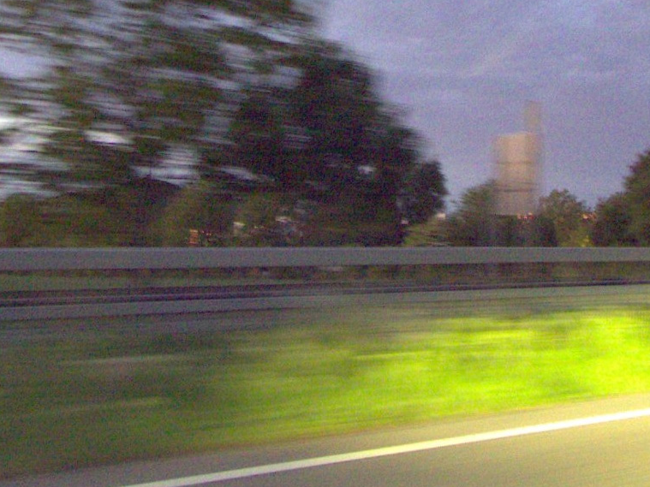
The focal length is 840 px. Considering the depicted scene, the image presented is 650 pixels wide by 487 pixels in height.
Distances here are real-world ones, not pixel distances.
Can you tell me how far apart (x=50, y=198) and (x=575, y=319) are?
14096 mm

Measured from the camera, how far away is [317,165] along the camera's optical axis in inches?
903

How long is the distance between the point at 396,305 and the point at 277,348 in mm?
2670

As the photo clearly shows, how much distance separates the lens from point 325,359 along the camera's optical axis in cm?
755

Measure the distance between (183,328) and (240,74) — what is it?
15832 millimetres

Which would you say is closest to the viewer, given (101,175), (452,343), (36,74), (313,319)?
(452,343)

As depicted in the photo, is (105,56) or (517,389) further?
(105,56)

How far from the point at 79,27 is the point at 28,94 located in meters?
2.52

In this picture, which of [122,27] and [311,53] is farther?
[311,53]

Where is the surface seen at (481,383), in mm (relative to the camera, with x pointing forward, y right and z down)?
(7219, 1322, 1144)

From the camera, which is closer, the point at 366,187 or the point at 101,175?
the point at 101,175

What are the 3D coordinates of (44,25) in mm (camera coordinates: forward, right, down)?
(21629, -7282, -5439)

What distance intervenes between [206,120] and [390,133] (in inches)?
222

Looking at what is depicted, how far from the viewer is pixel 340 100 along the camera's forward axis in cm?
2279

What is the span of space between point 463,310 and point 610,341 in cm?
156

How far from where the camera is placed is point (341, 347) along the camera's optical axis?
26.8ft

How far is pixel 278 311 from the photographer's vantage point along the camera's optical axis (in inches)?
348

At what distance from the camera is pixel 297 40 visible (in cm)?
2106

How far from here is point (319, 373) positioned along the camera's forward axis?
747 cm

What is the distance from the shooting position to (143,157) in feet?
70.5

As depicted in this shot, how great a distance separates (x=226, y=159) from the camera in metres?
23.0

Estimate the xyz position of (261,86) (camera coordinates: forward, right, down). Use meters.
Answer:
(23.72, -1.81, -4.25)

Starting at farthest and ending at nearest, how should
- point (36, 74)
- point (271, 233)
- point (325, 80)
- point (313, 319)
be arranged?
point (271, 233)
point (36, 74)
point (325, 80)
point (313, 319)
